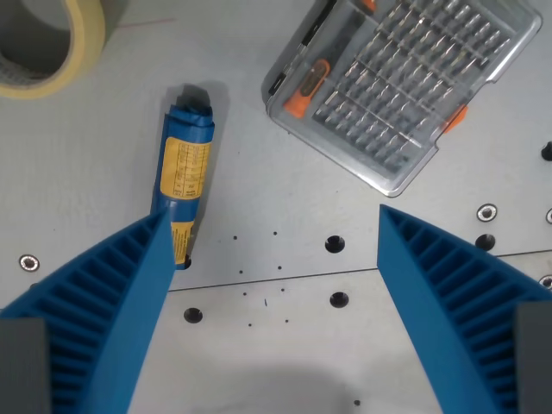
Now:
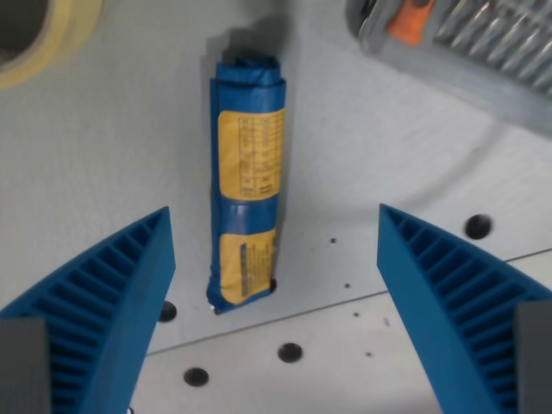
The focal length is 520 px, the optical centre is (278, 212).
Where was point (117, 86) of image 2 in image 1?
[100, 106]
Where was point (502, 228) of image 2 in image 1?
[349, 248]
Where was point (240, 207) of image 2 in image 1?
[172, 202]
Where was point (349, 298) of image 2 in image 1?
[241, 281]
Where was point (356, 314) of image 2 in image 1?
[245, 293]
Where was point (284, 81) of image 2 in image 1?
[213, 124]
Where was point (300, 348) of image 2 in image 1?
[201, 313]
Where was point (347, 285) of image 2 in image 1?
[240, 271]
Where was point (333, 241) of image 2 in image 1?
[235, 237]
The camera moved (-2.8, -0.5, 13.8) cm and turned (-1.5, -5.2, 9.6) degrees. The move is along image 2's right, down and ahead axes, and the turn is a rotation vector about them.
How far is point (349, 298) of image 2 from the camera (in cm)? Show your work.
Same point in image 1: (241, 281)
Lens distortion: small
Without the rotation = (241, 281) rotated by (1.5, 5.2, -9.6) degrees = (299, 268)
Shift in x = 299 - 349 = -50 px
Pixels from centre = 299 - 278 = 21 px
Depth = (focal length · move right - pixels from centre · move ahead) / shift = (520 · (-2.8) - 21 · 13.8) / (-50) = (-1456 - 289.8) / (-50) = -1745.8 / (-50) = 34.9 cm
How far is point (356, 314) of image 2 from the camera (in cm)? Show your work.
Same point in image 1: (245, 293)
Lens distortion: small
Without the rotation = (245, 293) rotated by (1.5, 5.2, -9.6) degrees = (305, 280)
Shift in x = 305 - 356 = -51 px
Pixels from centre = 305 - 278 = 27 px
Depth = (focal length · move right - pixels from centre · move ahead) / shift = (520 · (-2.8) - 27 · 13.8) / (-51) = (-1456 - 372.6) / (-51) = -1828.6 / (-51) = 35.9 cm
